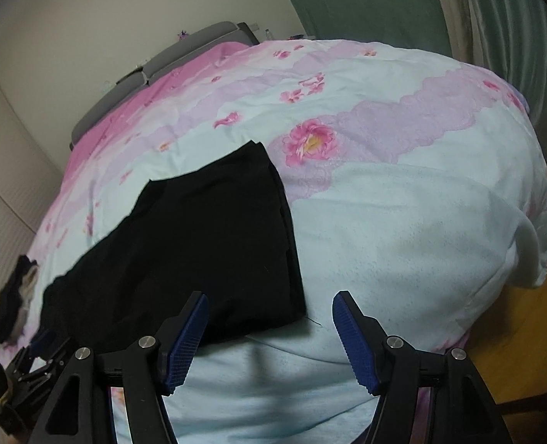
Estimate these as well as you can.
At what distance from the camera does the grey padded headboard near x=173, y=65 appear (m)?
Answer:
1.497 m.
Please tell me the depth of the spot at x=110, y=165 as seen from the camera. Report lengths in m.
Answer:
0.587 m.
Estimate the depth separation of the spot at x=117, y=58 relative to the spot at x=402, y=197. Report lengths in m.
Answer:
1.262 m.
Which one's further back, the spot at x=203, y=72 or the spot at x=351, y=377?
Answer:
The spot at x=203, y=72.
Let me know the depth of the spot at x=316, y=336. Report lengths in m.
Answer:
0.133 m.
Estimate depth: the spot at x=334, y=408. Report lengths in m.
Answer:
0.116 m.
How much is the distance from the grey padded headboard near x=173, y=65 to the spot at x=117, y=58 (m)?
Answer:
0.678 m.
